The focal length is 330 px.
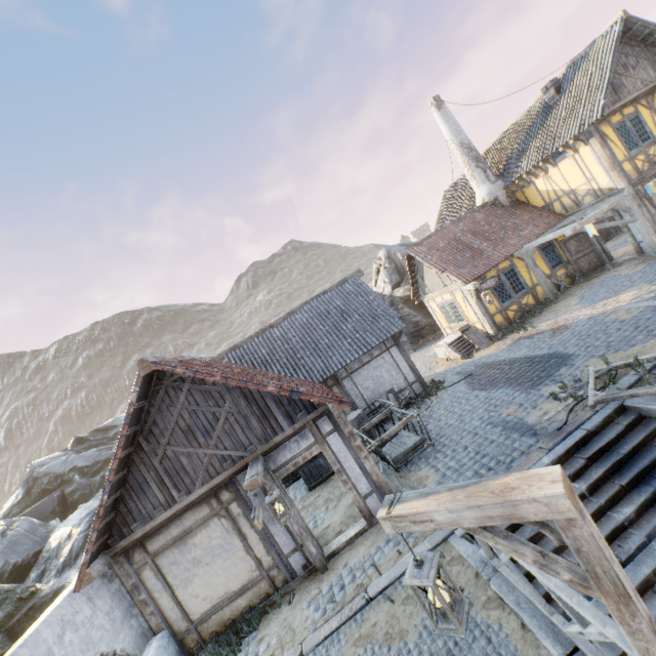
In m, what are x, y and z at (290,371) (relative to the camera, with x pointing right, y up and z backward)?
(-1.49, -1.73, -13.06)

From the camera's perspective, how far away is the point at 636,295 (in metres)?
11.1

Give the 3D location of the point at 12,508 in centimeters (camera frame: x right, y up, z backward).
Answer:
(-2010, -1154, -2092)

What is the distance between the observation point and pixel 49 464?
21.3 metres

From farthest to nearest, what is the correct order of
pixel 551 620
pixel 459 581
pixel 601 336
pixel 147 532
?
pixel 601 336, pixel 147 532, pixel 459 581, pixel 551 620

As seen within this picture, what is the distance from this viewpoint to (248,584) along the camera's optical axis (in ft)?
24.0

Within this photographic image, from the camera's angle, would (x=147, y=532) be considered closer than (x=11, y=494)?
Yes

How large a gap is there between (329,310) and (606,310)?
33.0 ft

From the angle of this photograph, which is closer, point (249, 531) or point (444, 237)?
point (249, 531)

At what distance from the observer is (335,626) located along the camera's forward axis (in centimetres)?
581

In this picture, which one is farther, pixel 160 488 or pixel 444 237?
pixel 444 237

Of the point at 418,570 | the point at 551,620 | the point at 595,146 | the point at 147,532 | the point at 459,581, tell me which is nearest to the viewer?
the point at 418,570

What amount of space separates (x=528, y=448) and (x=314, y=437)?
480 centimetres

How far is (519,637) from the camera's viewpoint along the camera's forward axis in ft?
13.7

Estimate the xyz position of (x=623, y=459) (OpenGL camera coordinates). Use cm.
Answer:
(560, -250, -621)

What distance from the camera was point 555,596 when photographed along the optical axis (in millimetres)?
3506

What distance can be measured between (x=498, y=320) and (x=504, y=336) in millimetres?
1037

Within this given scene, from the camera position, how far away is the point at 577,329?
1125cm

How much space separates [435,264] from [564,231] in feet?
16.8

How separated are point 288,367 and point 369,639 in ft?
29.3

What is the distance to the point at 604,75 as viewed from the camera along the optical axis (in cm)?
1262

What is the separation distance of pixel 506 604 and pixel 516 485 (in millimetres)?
3759

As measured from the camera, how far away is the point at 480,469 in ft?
24.7
